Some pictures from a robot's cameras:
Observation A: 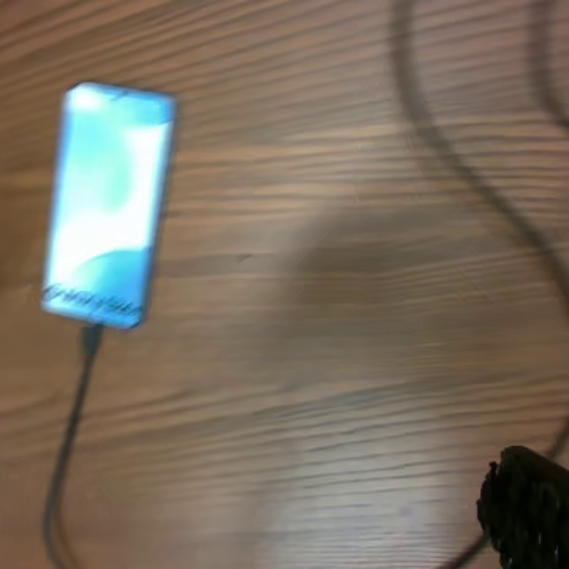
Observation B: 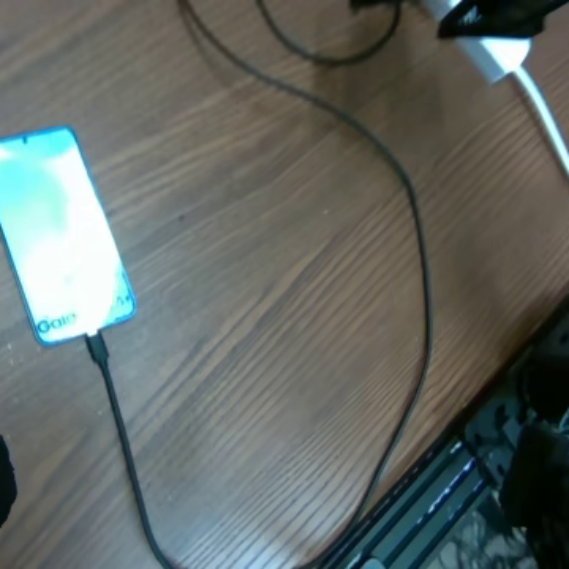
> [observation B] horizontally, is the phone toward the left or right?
left
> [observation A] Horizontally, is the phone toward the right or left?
left
